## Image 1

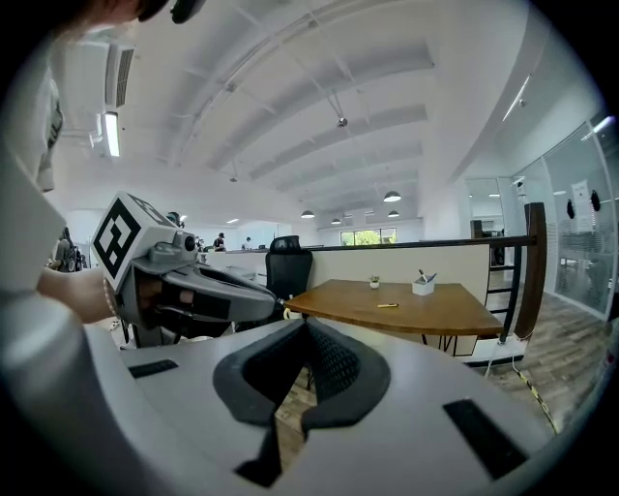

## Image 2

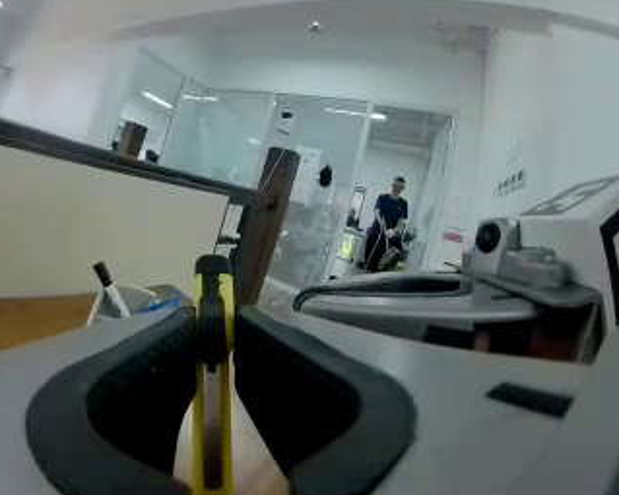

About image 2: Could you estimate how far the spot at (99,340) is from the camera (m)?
About 0.07 meters.
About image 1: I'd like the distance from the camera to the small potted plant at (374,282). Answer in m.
About 0.91 meters.
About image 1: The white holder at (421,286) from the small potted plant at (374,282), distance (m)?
About 0.31 meters.
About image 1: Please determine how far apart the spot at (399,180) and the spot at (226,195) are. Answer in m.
About 6.32 meters.
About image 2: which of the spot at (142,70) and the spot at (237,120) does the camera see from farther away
The spot at (237,120).
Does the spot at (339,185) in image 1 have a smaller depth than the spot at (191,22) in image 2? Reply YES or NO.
NO.
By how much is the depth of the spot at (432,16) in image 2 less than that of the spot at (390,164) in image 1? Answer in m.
2.68 meters.
